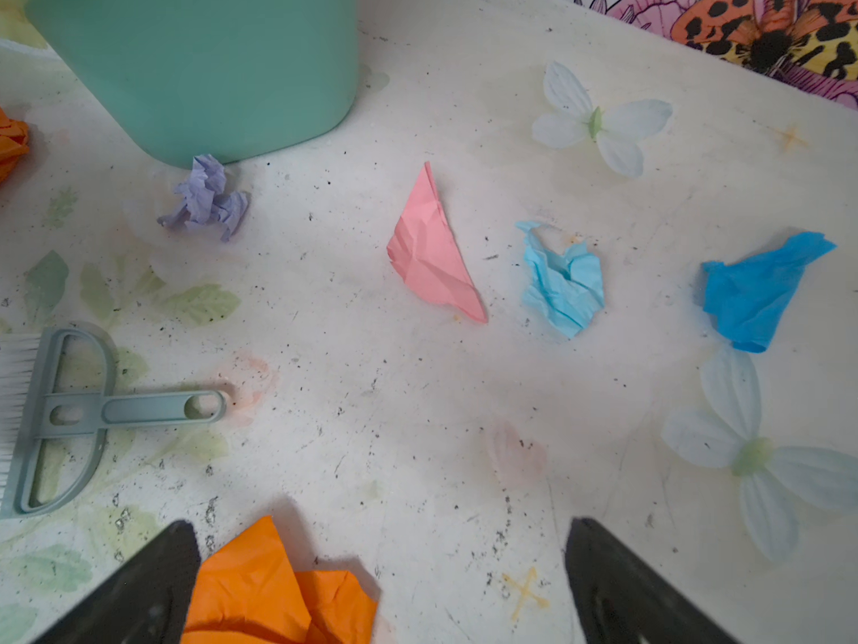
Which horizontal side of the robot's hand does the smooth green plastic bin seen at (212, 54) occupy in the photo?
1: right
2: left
2: left
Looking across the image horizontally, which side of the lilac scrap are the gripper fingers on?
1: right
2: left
1: right
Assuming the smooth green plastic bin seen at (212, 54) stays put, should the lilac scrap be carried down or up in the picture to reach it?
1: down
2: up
2: up
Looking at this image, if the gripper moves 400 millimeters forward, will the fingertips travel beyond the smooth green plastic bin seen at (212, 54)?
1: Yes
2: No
1: Yes
